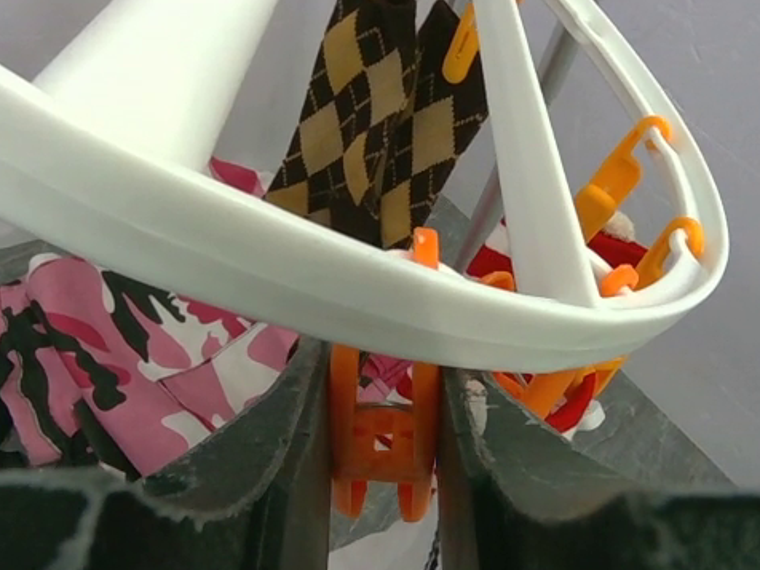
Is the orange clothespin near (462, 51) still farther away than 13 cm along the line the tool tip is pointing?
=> yes
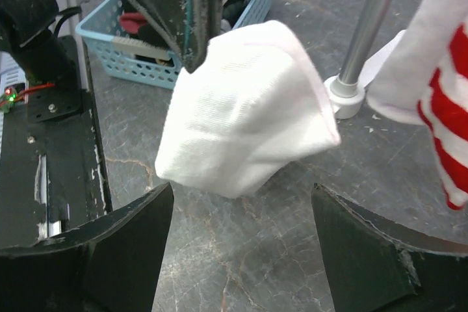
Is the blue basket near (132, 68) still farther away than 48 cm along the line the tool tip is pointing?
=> no
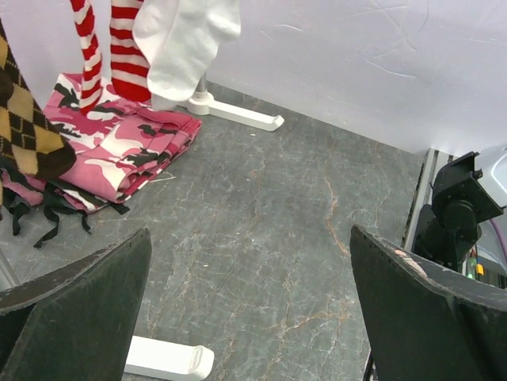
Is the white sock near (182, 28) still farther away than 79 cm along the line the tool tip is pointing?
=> no
